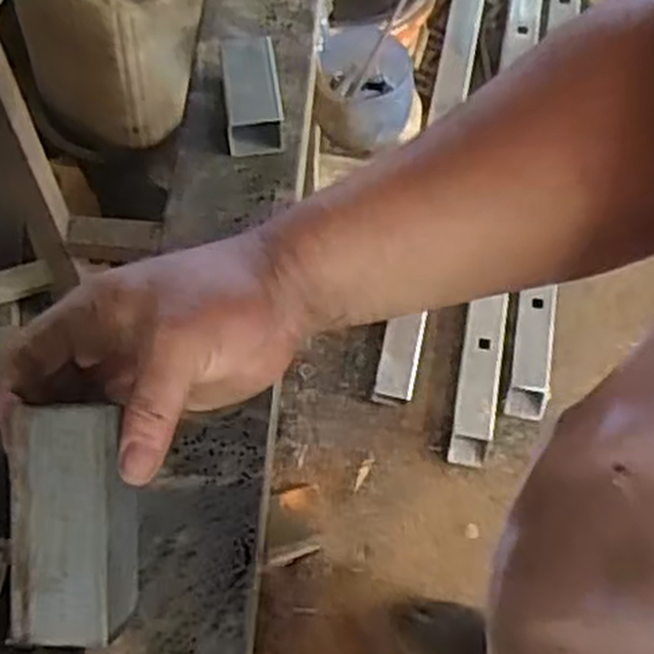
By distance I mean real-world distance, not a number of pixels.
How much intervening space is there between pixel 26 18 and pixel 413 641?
3.450 ft

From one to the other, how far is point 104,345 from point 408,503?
104.9 centimetres

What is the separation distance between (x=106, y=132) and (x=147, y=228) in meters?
0.389

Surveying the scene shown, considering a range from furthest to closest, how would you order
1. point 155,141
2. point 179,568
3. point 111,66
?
point 155,141 → point 111,66 → point 179,568

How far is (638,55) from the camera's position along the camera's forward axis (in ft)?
1.365

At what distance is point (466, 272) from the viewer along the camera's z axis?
0.443 m

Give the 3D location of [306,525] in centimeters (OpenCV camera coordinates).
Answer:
(-3.1, 28.4, 132.4)

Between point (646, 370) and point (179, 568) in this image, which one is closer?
point (646, 370)

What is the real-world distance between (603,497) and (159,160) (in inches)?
52.79

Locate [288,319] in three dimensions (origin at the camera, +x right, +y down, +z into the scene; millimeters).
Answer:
(-19, -4, 440)

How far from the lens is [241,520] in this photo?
58.2 cm

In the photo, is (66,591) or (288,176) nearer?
(66,591)

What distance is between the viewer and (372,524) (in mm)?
1397

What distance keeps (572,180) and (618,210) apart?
0.027 m

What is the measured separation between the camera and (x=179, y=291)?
40.4cm

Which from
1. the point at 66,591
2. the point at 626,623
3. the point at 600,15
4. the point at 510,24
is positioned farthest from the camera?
the point at 510,24

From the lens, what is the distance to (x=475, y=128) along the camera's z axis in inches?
16.65

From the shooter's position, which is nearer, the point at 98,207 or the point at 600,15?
the point at 600,15

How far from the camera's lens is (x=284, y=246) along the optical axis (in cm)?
42.8

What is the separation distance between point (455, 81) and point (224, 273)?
56.07 inches

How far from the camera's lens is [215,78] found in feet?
2.357

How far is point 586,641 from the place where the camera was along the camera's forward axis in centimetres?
35.2

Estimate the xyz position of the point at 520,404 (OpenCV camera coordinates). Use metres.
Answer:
(0.296, 0.119, 1.460)
